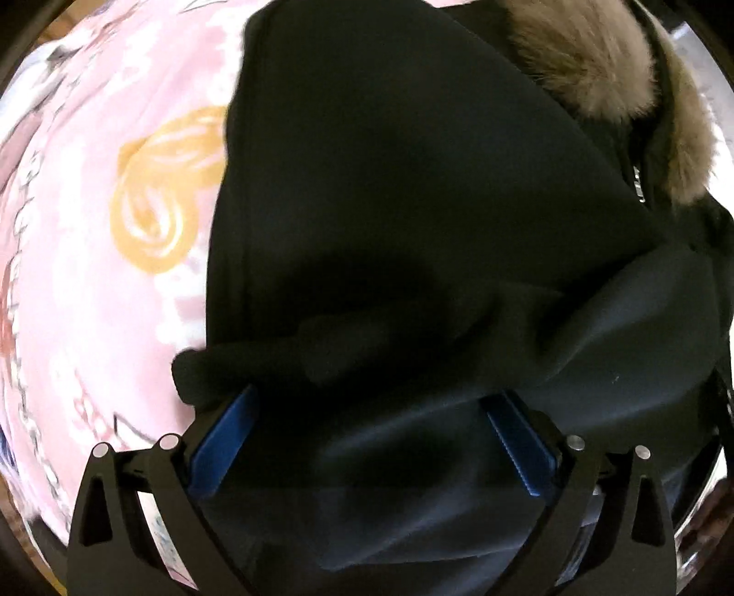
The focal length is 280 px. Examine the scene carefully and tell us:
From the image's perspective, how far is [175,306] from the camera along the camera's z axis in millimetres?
121

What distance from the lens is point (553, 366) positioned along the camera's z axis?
0.332 feet

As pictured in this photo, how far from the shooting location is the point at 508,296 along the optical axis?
10.8 centimetres

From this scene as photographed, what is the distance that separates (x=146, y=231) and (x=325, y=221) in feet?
0.362

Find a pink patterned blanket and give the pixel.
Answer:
(114, 321)

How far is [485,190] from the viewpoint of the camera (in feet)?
0.402

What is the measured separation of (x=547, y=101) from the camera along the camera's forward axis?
120 millimetres

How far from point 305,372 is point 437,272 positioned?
7.0 cm

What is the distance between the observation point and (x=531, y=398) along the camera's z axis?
115 millimetres

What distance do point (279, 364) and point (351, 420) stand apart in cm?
3.8

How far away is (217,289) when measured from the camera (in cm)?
12.0

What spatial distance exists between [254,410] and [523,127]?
0.204 m

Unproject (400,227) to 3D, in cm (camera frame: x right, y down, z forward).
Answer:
(1.3, -3.4, 12.1)

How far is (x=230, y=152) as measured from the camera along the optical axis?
4.83 inches

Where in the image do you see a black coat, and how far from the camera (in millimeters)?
[413,183], 122 millimeters

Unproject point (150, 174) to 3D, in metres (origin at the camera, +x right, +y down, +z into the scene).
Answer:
(-0.138, -0.081, 0.121)
